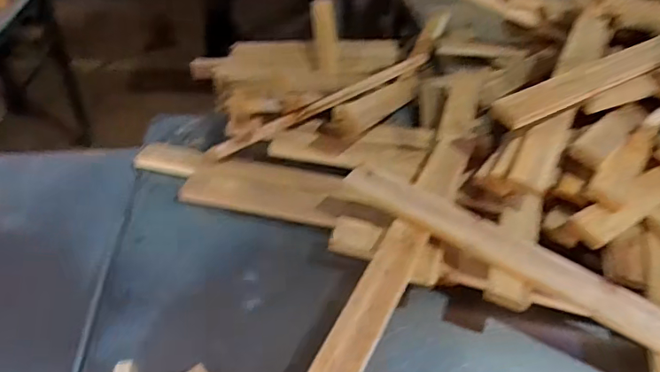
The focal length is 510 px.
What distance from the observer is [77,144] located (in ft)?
7.07

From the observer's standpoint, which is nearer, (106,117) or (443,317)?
(443,317)

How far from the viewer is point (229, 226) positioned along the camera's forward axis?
84.4cm

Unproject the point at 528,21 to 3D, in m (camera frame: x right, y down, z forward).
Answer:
(0.450, -0.372, 1.149)

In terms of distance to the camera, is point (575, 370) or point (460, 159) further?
point (460, 159)

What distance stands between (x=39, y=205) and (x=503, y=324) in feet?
2.57

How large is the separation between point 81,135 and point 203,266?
164.6cm

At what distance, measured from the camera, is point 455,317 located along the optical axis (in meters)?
0.73

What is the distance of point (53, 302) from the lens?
732 millimetres

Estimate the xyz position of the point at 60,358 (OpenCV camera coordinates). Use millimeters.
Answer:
(-366, 234, 690)

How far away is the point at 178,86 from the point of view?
8.023ft

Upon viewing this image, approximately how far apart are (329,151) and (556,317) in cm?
43.4

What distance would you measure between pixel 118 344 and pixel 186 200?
274 millimetres

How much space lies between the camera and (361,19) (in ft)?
5.81

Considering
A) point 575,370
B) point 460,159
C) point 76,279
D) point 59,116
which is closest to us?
point 575,370

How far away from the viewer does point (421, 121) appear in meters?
1.04

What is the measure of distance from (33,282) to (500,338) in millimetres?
678

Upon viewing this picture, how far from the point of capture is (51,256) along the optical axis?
0.78 metres

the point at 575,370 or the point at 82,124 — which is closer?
the point at 575,370

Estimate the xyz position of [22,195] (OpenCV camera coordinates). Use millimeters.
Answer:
(-552, 17, 907)

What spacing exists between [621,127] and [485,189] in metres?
0.24

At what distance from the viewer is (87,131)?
2.15m

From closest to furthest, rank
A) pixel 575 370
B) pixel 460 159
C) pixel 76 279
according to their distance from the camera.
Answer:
1. pixel 575 370
2. pixel 76 279
3. pixel 460 159
